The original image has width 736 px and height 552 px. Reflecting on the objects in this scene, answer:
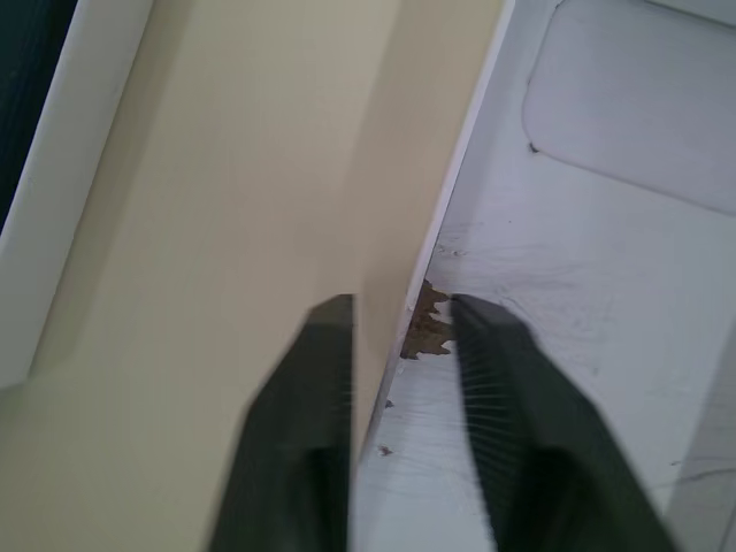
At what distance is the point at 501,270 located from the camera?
12.0 centimetres

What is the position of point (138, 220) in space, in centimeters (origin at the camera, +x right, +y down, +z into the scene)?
(-5.9, -1.5, 12.0)

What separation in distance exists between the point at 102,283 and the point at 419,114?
96 mm

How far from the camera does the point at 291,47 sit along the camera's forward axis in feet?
0.41

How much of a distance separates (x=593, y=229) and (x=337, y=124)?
73 millimetres

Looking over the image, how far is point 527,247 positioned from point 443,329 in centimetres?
3.1

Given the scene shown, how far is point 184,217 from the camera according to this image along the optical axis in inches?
4.71

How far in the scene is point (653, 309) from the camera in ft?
0.40

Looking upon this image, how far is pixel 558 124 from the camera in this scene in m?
0.12

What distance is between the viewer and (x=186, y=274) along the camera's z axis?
0.397 ft

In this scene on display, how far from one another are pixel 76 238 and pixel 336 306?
0.256 feet

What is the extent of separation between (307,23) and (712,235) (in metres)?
0.12

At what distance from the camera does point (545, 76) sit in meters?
0.12

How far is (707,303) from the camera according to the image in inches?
4.76

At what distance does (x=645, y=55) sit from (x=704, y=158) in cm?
3.2

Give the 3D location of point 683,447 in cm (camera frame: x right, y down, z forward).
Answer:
(8.8, 4.7, 12.3)

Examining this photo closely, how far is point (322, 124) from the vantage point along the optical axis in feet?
0.39

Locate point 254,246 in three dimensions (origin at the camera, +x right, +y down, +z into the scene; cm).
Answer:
(-2.8, -0.7, 11.9)
